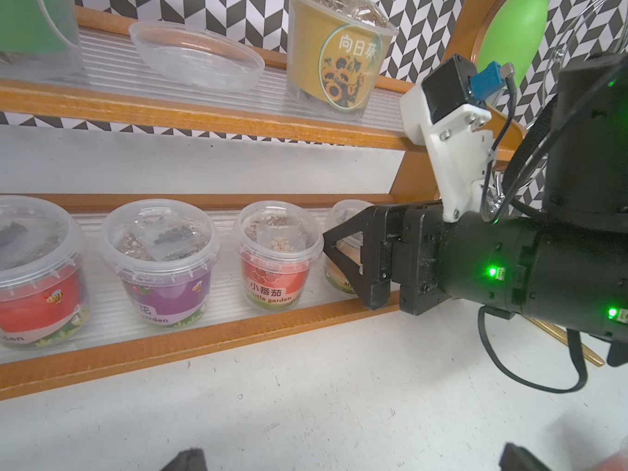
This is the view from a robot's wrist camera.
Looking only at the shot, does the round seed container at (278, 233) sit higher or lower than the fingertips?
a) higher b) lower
a)

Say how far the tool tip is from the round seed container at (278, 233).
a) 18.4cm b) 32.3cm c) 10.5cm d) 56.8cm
a)

